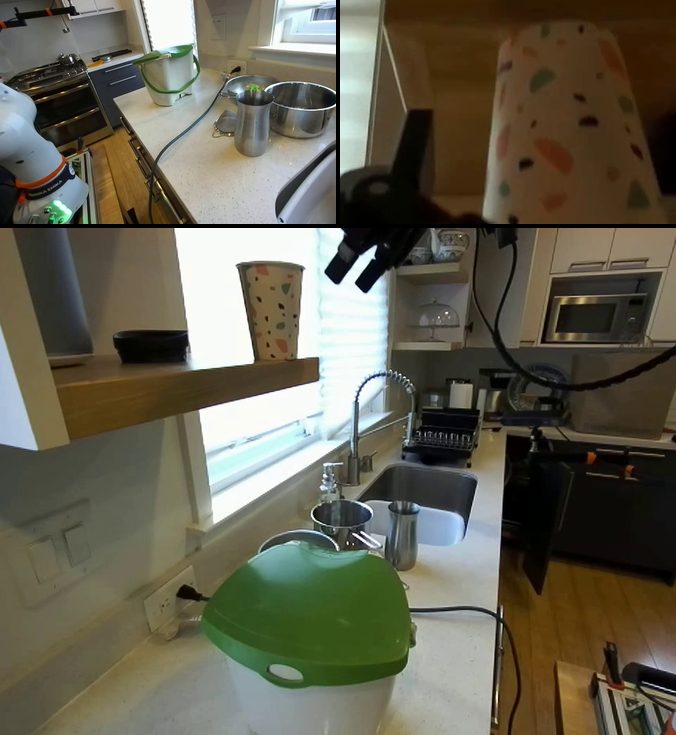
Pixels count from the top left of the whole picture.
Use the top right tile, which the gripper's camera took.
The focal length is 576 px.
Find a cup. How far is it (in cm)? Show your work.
Location: (569, 145)
Edges: (489, 145), (644, 139)
Apparent size = √((644 − 489)² + (145 − 139)²) = 155 px
Physical size ≈ 6.6 cm
Depth = focal length × physical size / apparent size = 576 × 6.6 / 155 = 24.5 cm
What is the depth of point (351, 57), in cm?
71.2
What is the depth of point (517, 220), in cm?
21.9
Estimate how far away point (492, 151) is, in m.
0.253
